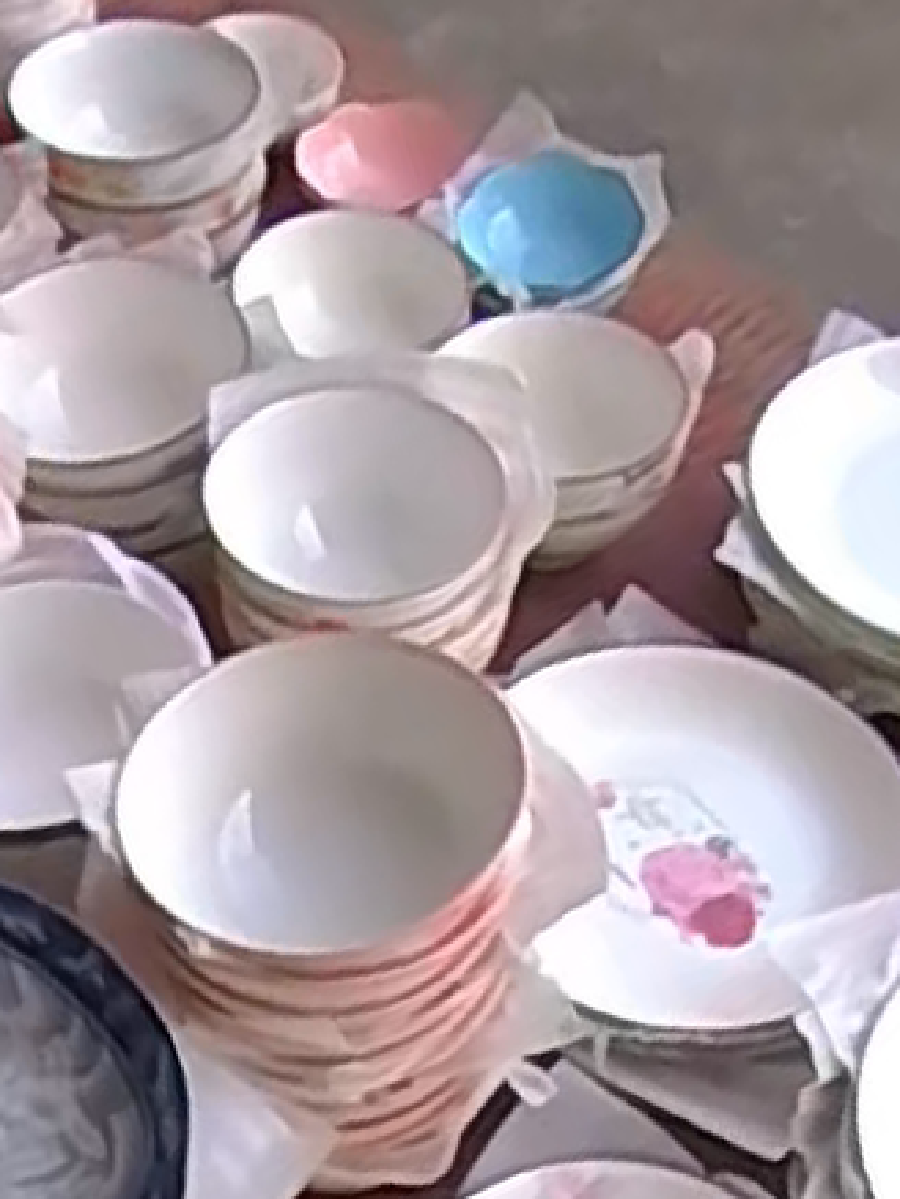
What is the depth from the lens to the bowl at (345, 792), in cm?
66.4
